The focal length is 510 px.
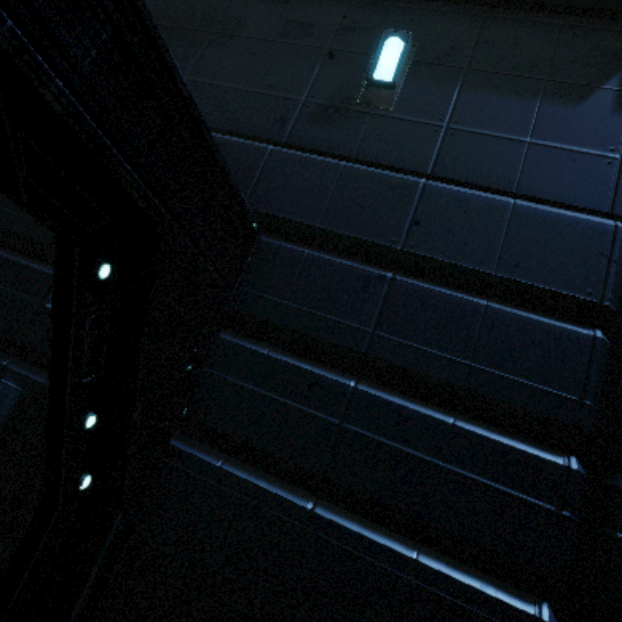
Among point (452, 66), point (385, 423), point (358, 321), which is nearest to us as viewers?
point (385, 423)

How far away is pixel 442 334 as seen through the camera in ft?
13.3

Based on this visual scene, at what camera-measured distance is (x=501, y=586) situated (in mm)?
3585

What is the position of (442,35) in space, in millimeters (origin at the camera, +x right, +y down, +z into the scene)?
(1400, -2936, 5258)

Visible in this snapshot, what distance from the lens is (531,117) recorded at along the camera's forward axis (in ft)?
15.7

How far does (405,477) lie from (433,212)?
213 cm

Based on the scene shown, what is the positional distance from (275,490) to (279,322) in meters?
1.27

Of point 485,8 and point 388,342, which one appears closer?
point 388,342

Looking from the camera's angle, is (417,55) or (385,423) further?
(417,55)

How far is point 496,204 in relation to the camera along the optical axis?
4.33 meters

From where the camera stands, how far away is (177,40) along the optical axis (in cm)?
583

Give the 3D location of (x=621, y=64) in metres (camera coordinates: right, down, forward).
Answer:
(2.94, -2.35, 4.83)

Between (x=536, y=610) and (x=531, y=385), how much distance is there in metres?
1.38

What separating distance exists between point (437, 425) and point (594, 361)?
120cm

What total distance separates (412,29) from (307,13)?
4.14 ft

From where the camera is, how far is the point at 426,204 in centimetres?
443

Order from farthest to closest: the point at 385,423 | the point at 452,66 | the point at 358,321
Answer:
1. the point at 452,66
2. the point at 358,321
3. the point at 385,423

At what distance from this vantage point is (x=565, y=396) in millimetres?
3814

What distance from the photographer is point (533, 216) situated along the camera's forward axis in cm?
426

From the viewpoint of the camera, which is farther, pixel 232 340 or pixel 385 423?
pixel 232 340

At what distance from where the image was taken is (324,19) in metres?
5.58

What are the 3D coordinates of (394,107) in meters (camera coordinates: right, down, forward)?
(0.85, -2.07, 5.05)

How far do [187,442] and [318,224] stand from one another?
213 cm
